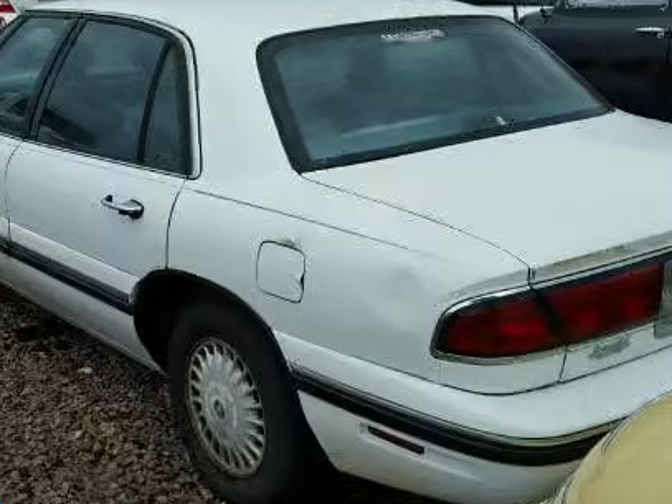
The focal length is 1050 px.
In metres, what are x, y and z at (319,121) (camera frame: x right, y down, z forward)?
(-0.05, -0.38, 3.03)

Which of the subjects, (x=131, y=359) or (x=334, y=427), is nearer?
(x=334, y=427)

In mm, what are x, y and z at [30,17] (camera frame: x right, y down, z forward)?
(-1231, -945, 4232)

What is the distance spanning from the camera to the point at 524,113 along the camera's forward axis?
3343 mm

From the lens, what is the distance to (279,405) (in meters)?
2.80

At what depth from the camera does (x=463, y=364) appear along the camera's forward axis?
2354mm

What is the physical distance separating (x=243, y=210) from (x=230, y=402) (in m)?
0.57

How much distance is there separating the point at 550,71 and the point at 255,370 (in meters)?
1.55

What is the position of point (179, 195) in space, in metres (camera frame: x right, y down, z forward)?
(-0.45, -0.16, 3.05)

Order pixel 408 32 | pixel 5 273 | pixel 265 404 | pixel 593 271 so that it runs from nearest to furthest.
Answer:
pixel 593 271 → pixel 265 404 → pixel 408 32 → pixel 5 273

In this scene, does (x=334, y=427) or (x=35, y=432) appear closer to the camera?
(x=334, y=427)

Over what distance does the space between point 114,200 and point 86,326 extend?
2.13 feet

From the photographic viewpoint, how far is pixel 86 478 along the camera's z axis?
10.9 feet

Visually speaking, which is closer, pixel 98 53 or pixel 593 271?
pixel 593 271

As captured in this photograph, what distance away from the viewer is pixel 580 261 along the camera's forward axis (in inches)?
94.1

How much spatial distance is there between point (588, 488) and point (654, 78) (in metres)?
3.39

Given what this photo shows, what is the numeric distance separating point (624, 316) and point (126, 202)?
5.08 feet

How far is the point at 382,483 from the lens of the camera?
2.63 m

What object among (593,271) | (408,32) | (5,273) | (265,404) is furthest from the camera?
(5,273)

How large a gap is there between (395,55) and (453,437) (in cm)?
144

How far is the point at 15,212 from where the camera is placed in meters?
3.85

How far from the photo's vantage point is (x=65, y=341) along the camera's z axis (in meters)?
4.45

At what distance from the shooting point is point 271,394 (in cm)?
282
